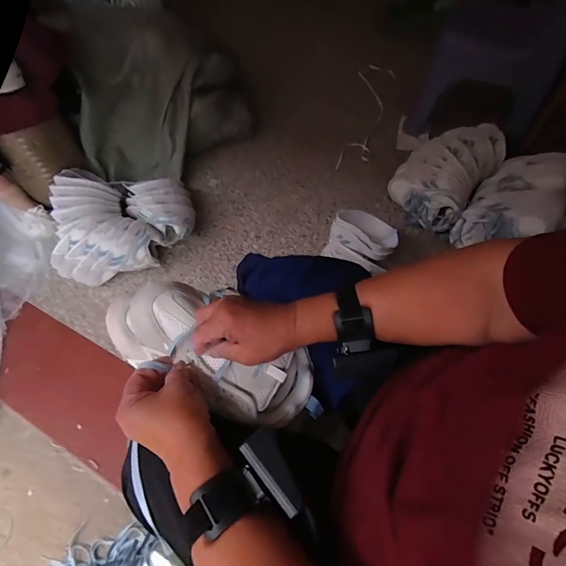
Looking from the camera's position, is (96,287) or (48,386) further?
(96,287)

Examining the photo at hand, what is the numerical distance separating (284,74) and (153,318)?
118.3cm

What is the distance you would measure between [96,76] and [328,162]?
807 millimetres

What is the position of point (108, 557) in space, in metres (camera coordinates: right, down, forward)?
(-0.335, 0.528, 0.676)

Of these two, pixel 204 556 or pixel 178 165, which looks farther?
pixel 178 165

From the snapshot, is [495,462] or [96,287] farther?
[96,287]

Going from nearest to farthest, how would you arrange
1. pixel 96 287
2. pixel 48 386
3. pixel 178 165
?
pixel 48 386 → pixel 96 287 → pixel 178 165

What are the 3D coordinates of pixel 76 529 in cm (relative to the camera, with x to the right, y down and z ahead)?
(-42.1, 50.3, 71.6)

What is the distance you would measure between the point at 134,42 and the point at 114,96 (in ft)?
0.587

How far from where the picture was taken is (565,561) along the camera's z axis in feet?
0.524

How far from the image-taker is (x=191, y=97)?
3.709ft

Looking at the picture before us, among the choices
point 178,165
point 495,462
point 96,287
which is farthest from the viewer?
point 178,165

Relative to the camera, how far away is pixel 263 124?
1342 millimetres

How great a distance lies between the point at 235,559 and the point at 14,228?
1199mm

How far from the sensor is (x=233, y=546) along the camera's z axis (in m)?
0.247

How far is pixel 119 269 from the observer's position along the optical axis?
37.37 inches

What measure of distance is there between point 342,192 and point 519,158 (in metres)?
0.496

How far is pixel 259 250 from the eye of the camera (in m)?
1.044

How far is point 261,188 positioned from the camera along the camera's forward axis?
3.809 ft

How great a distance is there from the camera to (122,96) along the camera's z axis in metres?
1.199

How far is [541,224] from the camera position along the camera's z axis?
2.781ft

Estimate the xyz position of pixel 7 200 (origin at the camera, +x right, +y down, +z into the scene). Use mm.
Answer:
(-826, -248, 1055)

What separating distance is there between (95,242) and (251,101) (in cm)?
78.4
